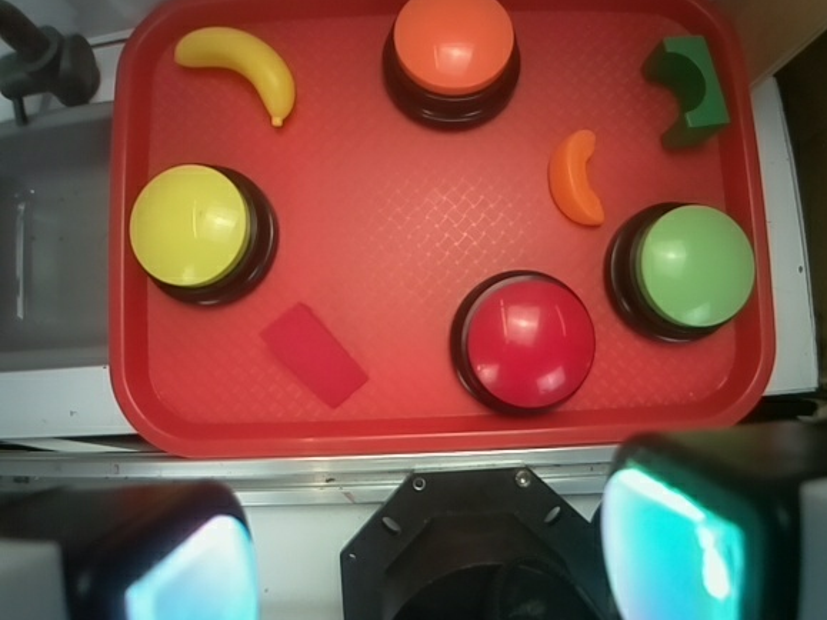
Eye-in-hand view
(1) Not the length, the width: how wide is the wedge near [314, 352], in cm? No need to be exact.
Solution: 3 cm
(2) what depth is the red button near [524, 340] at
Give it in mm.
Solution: 263 mm
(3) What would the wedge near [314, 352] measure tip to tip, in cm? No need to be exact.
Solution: 6 cm
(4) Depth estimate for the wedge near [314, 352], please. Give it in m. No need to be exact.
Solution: 0.28 m
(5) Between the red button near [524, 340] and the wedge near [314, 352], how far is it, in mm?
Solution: 122 mm
